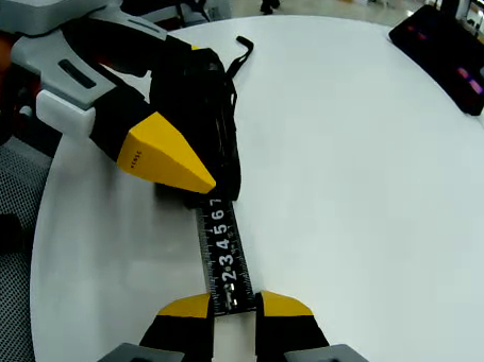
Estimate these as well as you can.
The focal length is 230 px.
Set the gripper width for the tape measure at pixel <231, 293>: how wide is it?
About 2.2 centimeters.
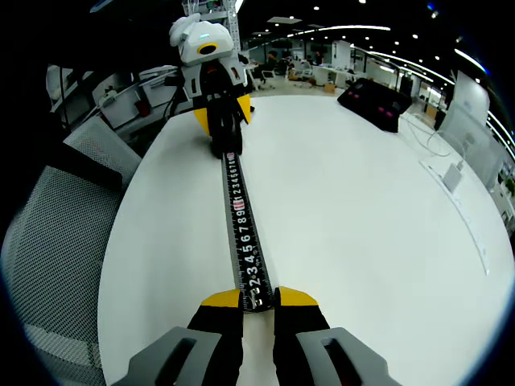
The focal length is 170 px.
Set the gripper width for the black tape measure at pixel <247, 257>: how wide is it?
About 2.5 centimeters.
